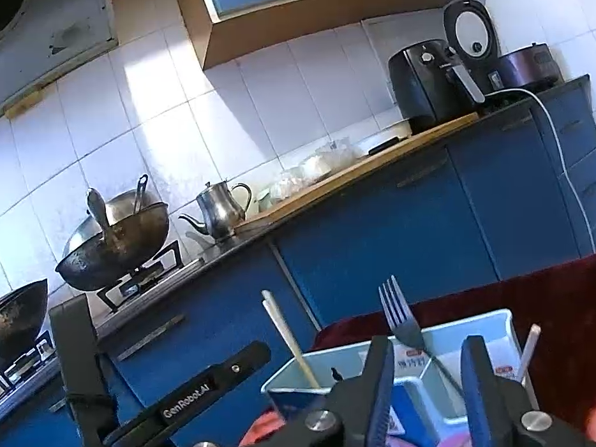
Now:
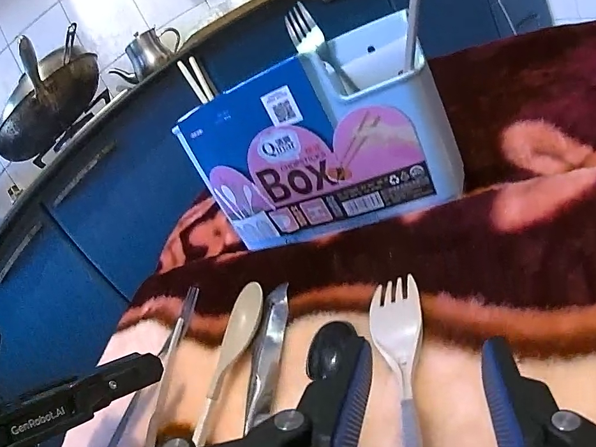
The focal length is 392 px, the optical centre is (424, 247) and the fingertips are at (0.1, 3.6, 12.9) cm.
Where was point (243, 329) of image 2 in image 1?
out of view
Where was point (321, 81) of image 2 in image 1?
[426, 406]
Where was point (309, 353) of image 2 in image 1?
out of view
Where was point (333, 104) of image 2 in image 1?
[436, 424]
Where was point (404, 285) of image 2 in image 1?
out of view
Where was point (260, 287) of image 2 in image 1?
out of view
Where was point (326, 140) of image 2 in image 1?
out of view
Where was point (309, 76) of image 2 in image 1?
[414, 404]
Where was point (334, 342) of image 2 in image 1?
out of view
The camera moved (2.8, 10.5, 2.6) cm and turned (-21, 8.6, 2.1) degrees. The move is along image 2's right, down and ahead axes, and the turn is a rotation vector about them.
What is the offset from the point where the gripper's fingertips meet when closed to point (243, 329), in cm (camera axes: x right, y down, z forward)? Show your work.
In image 1: out of view, so can't triangulate
Depth ≈ 21.2 cm
Right of the camera ≈ -10.7 cm
Down from the camera ≈ 4.9 cm
From the fingertips = (right, down, depth) - fingertips = (-10.7, 4.9, 21.2) - (0.1, 3.6, 12.9) = (-10.8, 1.3, 8.3) cm
Between the fingers? no
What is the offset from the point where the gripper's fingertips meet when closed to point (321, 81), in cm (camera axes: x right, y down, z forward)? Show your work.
In image 1: (426, 406)
Lens distortion: too large to triangulate
Depth ≈ 20.3 cm
Right of the camera ≈ -5.8 cm
Down from the camera ≈ -9.4 cm
From the fingertips = (right, down, depth) - fingertips = (-5.8, -9.4, 20.3) - (0.1, 3.6, 12.9) = (-5.9, -13.0, 7.4) cm
Between the fingers? no
